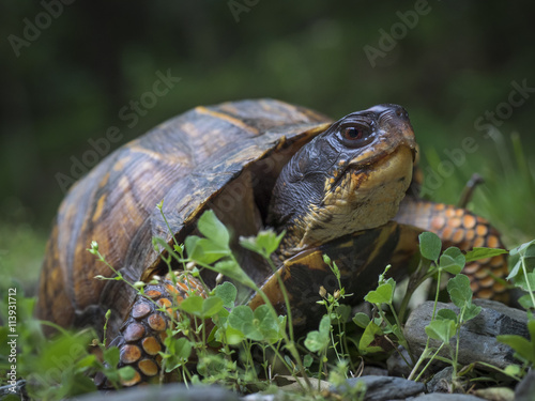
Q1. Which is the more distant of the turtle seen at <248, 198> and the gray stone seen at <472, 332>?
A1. turtle

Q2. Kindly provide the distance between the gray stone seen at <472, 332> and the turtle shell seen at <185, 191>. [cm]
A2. 10.0

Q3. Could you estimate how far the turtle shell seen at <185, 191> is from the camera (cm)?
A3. 25.2

